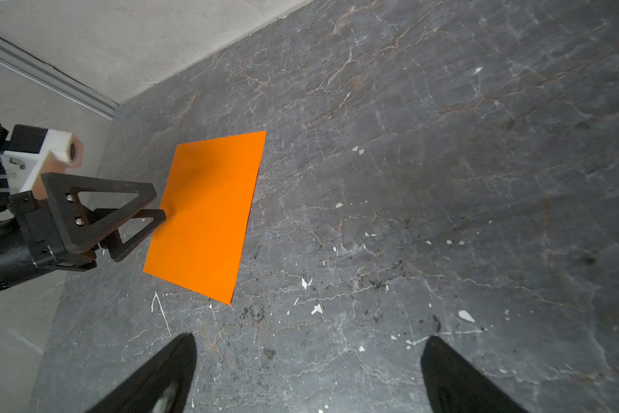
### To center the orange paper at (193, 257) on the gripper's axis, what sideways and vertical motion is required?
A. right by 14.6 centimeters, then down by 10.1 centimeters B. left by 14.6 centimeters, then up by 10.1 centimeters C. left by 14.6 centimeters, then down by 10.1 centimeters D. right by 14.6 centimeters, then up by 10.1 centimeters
C

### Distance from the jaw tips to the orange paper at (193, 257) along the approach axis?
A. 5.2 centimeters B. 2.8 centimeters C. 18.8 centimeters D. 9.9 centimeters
C

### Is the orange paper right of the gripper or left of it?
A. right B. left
B

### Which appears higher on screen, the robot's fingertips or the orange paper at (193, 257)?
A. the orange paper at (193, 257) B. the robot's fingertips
A

